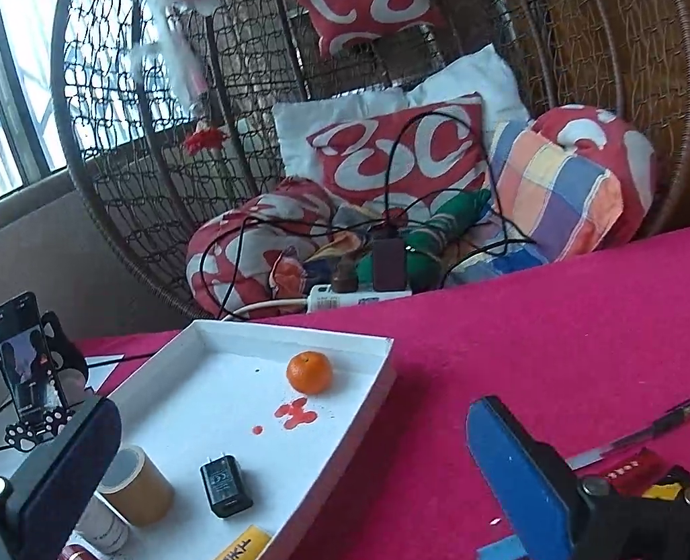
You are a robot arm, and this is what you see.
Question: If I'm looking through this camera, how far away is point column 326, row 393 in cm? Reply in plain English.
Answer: The depth of point column 326, row 393 is 35.8 centimeters.

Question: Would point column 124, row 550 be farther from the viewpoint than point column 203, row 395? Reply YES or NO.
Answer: NO.

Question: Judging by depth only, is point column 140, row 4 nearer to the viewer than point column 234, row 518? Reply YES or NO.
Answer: NO.

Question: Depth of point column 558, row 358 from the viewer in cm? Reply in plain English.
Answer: Point column 558, row 358 is at a depth of 30.9 centimeters.

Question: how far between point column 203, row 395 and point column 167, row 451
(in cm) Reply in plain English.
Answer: Measured point to point, point column 203, row 395 and point column 167, row 451 are 7.9 centimeters apart.

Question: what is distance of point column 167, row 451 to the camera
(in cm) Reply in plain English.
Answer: In camera coordinates, point column 167, row 451 has a depth of 33.0 centimeters.

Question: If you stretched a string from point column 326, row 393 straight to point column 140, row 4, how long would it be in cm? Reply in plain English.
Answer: The actual distance between point column 326, row 393 and point column 140, row 4 is close to 76.3 centimeters.

